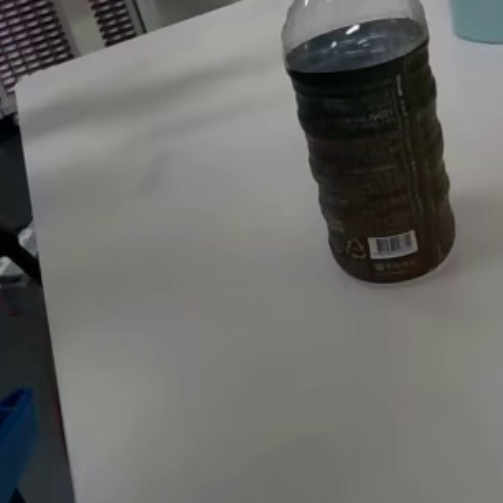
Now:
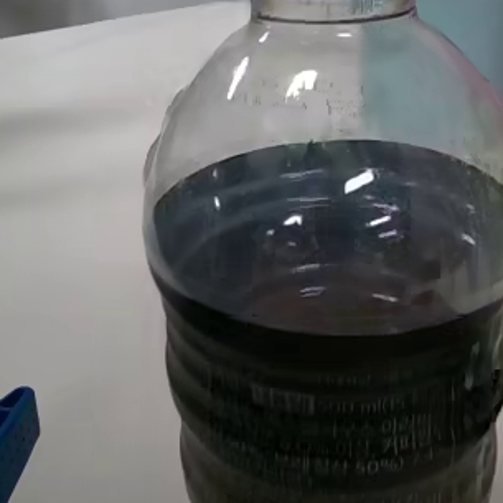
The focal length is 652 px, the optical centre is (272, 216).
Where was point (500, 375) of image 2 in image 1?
[419, 92]
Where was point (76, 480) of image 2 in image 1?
[268, 225]
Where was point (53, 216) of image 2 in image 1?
[240, 122]
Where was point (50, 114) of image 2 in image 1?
[229, 66]
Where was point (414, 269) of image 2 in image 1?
[369, 48]
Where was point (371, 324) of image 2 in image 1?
[355, 66]
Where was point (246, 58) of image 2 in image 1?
out of view
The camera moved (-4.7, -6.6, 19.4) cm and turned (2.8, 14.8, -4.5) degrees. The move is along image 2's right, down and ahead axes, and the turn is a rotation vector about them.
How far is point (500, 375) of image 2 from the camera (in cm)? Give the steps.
Match in image 1: (419, 92)
Lens distortion: small
With the camera's turn undone = (419, 92) rotated by (-2.8, -14.8, 4.5) degrees = (256, 133)
Shift in x = 256 - 500 = -244 px
Pixels from centre = 256 - 272 = -16 px
Depth = (focal length × move right - pixels from centre × move ahead) / shift = (652 × (-4.7) - (-16) × 19.4) / (-244) = (-3064.4 - (-310.4)) / (-244) = -2754 / (-244) = 11.3 cm
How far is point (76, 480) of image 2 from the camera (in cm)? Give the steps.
Match in image 1: (268, 225)
Lens distortion: small
With the camera's turn undone = (268, 225) rotated by (-2.8, -14.8, 4.5) degrees = (93, 251)
Shift in y = 251 - 480 = -229 px
Pixels from centre = 251 - 216 = 35 px
Depth = (focal length × move down - pixels from centre × move ahead) / shift = (652 × (-6.6) - 35 × 19.4) / (-229) = (-4303.2 - 679) / (-229) = -4982.2 / (-229) = 21.8 cm
